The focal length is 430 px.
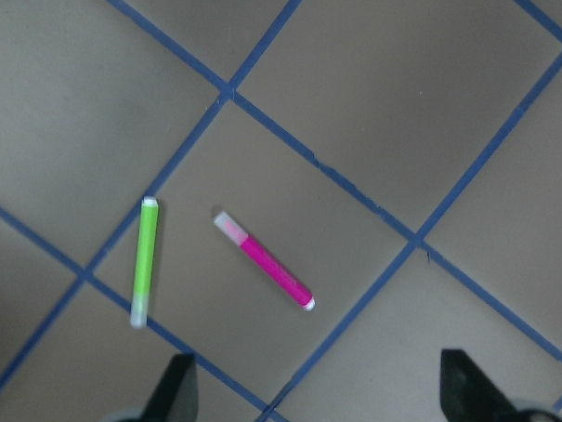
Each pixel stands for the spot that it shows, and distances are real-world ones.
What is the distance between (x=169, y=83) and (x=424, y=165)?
262 millimetres

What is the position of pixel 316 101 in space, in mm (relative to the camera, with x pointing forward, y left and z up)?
(418, -34, 106)

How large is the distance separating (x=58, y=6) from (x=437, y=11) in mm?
360

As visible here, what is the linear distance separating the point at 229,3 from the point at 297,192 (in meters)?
0.19

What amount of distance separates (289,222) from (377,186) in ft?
0.31

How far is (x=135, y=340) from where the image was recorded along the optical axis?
452 mm

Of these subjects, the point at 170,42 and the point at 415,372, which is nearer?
the point at 170,42

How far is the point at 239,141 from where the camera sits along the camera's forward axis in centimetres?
42.4

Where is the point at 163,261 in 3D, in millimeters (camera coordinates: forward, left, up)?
(441, 119, -52)

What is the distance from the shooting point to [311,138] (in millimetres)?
422

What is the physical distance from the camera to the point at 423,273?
0.44 metres

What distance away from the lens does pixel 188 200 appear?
432 millimetres

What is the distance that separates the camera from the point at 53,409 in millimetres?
464

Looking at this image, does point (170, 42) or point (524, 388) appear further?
point (524, 388)

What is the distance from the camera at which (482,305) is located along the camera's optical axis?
44.2 centimetres

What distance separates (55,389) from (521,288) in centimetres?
49.9

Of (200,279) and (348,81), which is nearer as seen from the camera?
(348,81)

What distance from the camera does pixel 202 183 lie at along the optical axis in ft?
1.41

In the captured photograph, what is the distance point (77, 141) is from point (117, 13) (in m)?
0.13

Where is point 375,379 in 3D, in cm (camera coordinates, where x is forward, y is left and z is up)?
(45.4, -10.0, -17.7)

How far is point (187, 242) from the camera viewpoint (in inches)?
17.24
